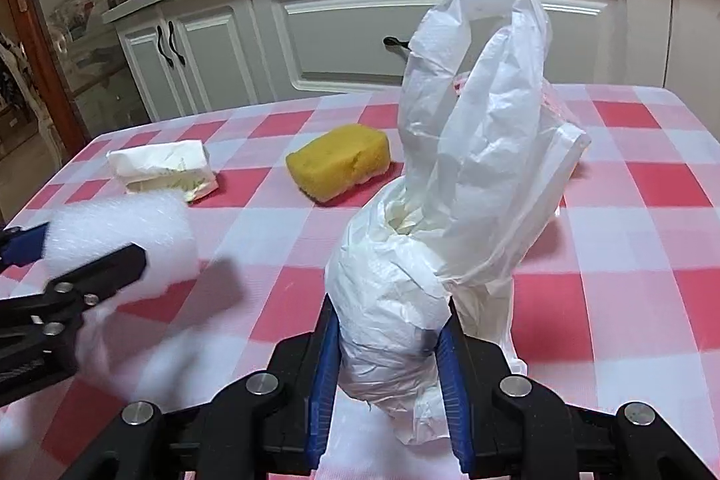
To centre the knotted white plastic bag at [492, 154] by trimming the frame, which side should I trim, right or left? Left.
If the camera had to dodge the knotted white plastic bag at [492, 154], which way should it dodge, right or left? Left.
